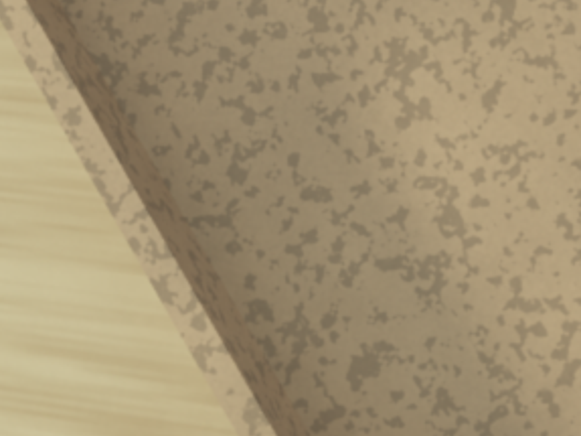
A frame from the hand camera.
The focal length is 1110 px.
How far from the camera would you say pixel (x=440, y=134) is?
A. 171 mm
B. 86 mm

A.

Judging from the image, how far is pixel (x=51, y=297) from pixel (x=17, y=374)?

14 mm

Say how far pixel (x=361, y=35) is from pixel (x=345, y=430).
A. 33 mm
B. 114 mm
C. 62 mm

C.

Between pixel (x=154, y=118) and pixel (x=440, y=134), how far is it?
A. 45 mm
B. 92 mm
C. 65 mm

A.

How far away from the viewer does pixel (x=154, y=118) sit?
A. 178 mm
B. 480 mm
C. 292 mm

A.

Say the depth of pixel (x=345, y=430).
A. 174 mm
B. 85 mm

A.

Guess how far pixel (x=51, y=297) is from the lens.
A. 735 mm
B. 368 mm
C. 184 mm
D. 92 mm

C.

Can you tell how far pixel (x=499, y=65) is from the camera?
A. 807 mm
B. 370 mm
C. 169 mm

C.

